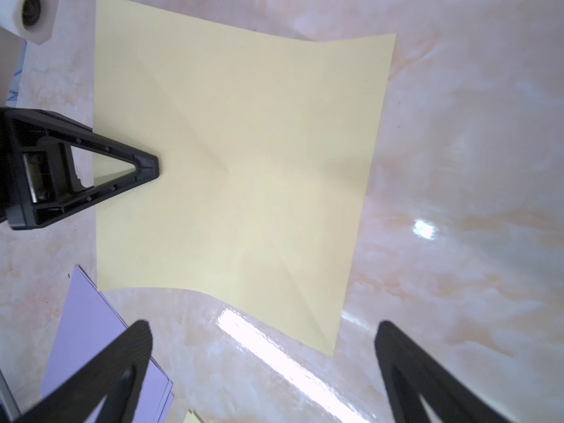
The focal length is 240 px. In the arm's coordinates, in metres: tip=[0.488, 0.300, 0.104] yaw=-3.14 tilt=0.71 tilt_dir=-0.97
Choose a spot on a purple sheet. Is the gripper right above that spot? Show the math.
Purple sheet: pixel (91, 324)
Where the gripper would land: (313, 294)
Gap right in the image ≈ -0.277 m
Gap up in the image ≈ -0.067 m
Image right, in the arm's axes = (cos(yaw), sin(yaw)) = (cos(-3.14), sin(-3.14)) = (-1.000, -0.002)
Image up, in the arm's axes = (-sin(yaw), cos(yaw)) = (0.002, -1.000)
Move = gap right × image right + gap up × image up = -0.277 × (-1.000, -0.002) + (-0.067) × (0.002, -1.000) = (0.277, 0.068) m
New position = tip + move = (0.488, 0.300) + (0.277, 0.068) = (0.765, 0.368) m
Length of the move = √(0.277² + 0.068²) = 0.285 m
Lined up (within 0.02 m)? 0.285 ≥ 0.02, so no
